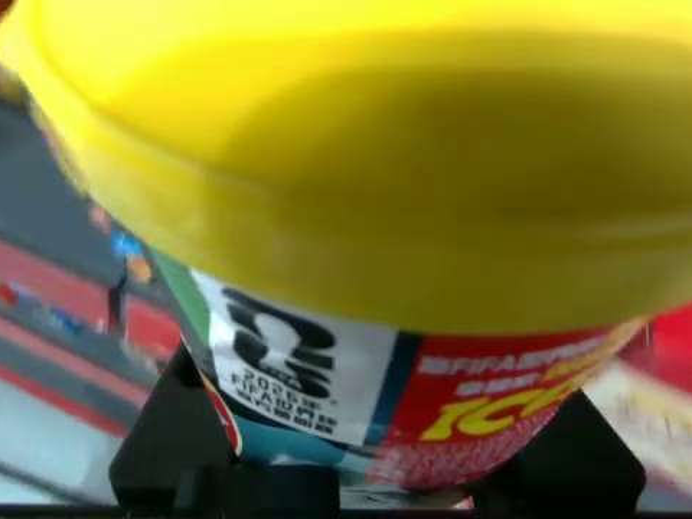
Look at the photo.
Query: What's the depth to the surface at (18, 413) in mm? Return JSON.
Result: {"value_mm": 1171}
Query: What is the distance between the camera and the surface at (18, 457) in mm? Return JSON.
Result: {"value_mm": 1122}
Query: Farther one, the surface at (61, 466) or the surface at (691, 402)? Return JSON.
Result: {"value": "surface at (61, 466)"}
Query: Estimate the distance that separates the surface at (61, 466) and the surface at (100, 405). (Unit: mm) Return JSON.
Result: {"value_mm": 172}
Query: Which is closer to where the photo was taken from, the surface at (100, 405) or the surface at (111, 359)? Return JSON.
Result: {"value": "surface at (111, 359)"}
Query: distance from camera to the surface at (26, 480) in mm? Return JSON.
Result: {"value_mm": 1102}
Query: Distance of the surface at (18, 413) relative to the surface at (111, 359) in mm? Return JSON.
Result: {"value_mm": 659}
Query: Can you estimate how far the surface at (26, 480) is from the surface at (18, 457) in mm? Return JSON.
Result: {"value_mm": 63}
